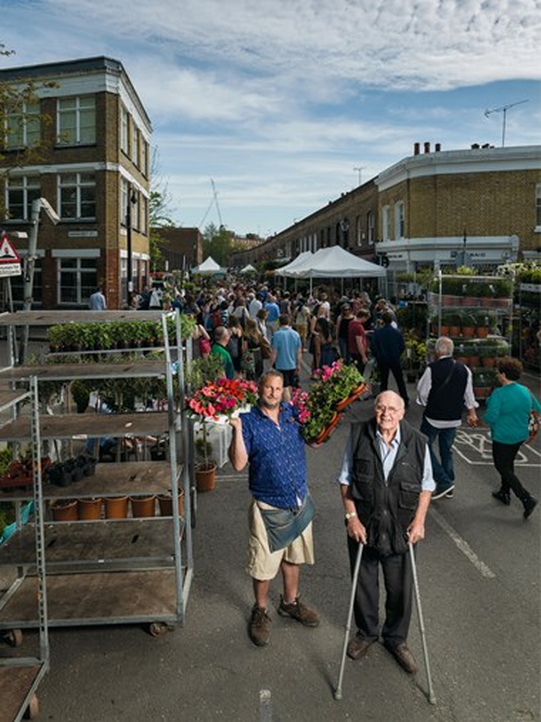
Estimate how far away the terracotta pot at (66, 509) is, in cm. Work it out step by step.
Edge pixels: (51, 510), (77, 510)
Actual size ~ 26.5 cm
Apparent size = 77 - 51 = 26 px
Focal length ~ 670 px
Distance from the camera = focal length * actual size / apparent size = 670 * 26.5 / 26 = 682.9 cm
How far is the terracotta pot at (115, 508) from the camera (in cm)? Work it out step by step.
Edge pixels: (104, 508), (128, 508)
Actual size ~ 23.6 cm
Apparent size = 128 - 104 = 24 px
Distance from the camera = focal length * actual size / apparent size = 670 * 23.6 / 24 = 658.8 cm
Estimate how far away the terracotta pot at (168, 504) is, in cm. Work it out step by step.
Edge pixels: (180, 489), (180, 515)
Actual size ~ 27.6 cm
Apparent size = 515 - 489 = 26 px
Distance from the camera = focal length * actual size / apparent size = 670 * 27.6 / 26 = 711.2 cm
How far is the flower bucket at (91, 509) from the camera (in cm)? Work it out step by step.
Edge pixels: (78, 509), (102, 509)
Actual size ~ 24.4 cm
Apparent size = 102 - 78 = 24 px
Distance from the camera = focal length * actual size / apparent size = 670 * 24.4 / 24 = 681.2 cm
